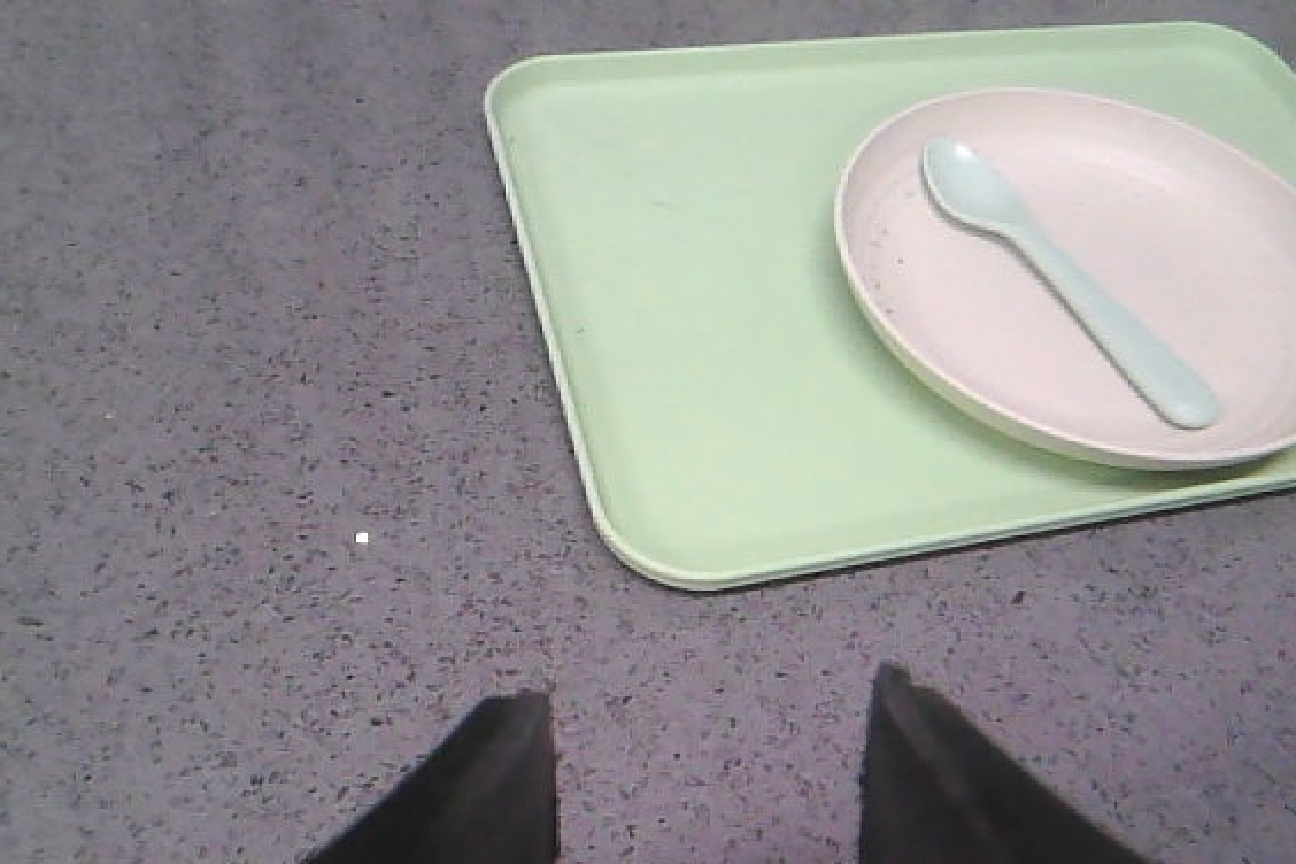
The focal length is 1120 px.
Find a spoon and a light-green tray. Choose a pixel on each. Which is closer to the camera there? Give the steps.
Spoon: at (973, 194), depth ≈ 44.3 cm
Light-green tray: at (754, 442), depth ≈ 37.2 cm
Depths: 37.2 < 44.3
Closer: light-green tray
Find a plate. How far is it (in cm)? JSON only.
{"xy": [1189, 228], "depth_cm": 45.5}
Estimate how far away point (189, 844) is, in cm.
27.8
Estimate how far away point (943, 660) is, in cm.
33.2
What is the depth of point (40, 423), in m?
0.348
